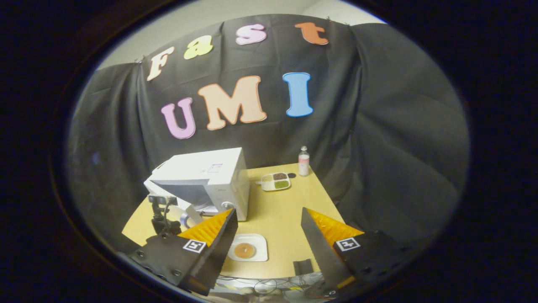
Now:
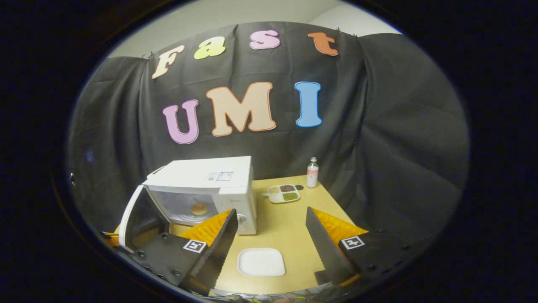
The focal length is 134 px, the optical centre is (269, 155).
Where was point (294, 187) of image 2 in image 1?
[286, 176]
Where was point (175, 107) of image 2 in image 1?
[171, 105]
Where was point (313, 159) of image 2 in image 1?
[303, 148]
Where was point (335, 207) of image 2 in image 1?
[324, 196]
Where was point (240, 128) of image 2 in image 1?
[233, 121]
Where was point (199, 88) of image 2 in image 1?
[191, 86]
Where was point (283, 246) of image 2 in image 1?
[269, 233]
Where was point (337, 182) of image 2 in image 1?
[333, 169]
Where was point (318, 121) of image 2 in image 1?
[309, 110]
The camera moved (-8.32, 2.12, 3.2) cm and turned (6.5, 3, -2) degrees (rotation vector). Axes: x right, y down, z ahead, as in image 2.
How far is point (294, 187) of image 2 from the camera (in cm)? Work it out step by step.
In image 1: (286, 176)
Lens distortion: too large to triangulate
Depth: about 70.2 cm
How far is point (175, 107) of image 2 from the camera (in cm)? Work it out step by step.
In image 1: (171, 105)
Lens distortion: too large to triangulate
Depth: about 59.5 cm
